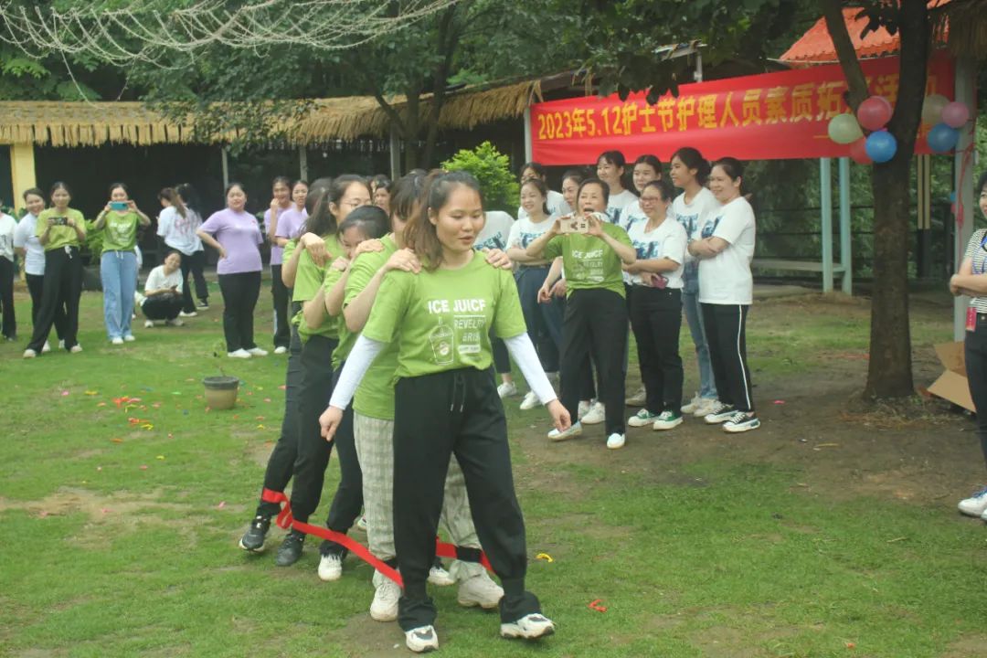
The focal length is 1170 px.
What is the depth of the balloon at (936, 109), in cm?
853.9
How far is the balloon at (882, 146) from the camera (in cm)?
784.0
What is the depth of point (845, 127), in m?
8.289
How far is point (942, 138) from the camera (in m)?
8.492
